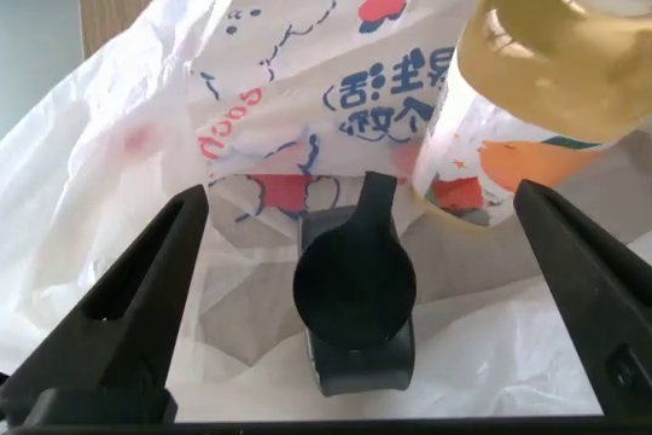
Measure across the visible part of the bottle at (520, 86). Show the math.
Real span ~ 5.7 cm
Opposite edges: (452, 62), (636, 127)
Span in the image = sqrt((636 - 452)**2 + (127 - 62)**2) = 195 px
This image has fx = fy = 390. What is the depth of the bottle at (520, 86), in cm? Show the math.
Depth = focal length * real span / span in the image = 390 * 5.7 / 195 = 11.4 cm
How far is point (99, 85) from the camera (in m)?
0.141
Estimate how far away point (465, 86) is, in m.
0.130
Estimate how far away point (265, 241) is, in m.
0.240
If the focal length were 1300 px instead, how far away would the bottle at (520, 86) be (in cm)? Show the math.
Depth = focal length * real span / span in the image = 1300 * 5.7 / 195 = 38.0 cm
